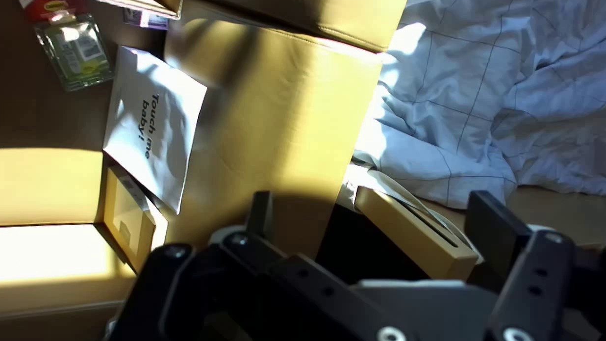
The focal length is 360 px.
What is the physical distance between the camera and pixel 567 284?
8.8cm

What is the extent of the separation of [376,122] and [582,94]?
485mm

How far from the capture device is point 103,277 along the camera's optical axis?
78.7cm

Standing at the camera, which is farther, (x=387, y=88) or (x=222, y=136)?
(x=387, y=88)

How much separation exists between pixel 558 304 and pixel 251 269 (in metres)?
0.074

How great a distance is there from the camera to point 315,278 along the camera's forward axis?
0.293ft

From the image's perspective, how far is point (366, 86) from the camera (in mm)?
579

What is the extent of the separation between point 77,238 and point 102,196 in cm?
11.3

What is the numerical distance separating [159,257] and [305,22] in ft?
1.553

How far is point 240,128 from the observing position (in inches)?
23.63

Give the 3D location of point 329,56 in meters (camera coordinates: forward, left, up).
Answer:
(0.523, -0.038, 0.165)

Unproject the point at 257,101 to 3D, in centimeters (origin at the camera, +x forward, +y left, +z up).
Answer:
(57.4, 7.3, 11.0)

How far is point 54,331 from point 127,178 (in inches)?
13.12

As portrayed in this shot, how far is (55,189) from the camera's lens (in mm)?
822

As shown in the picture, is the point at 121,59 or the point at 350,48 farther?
the point at 121,59

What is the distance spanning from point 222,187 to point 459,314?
1.922ft

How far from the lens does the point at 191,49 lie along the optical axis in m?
0.661

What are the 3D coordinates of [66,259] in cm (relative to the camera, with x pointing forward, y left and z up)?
(80.2, 52.6, -19.9)

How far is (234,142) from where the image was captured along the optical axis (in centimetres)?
61.3

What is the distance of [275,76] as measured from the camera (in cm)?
55.0

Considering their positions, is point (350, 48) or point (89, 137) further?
point (89, 137)
